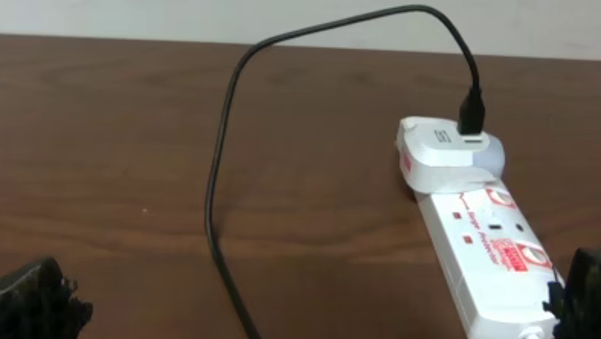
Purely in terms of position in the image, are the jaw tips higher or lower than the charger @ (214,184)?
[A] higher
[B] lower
[B] lower
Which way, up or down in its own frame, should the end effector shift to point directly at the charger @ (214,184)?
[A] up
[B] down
[B] down
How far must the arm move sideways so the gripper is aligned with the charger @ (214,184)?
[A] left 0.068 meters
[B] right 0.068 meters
[A] left 0.068 meters
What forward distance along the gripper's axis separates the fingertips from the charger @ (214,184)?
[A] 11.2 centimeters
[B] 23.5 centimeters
[B] 23.5 centimeters
